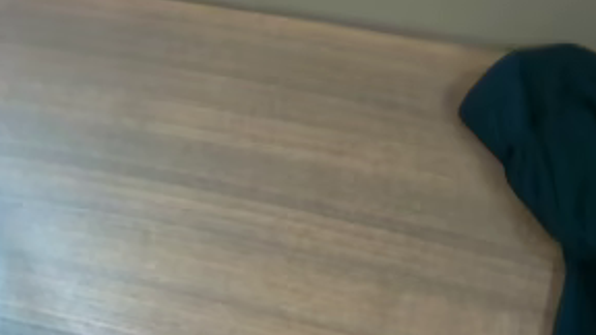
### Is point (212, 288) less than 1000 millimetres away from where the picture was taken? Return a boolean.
true

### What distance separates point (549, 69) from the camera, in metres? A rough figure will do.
~0.63 metres

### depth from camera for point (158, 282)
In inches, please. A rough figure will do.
~22 inches

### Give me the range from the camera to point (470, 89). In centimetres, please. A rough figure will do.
~63 centimetres

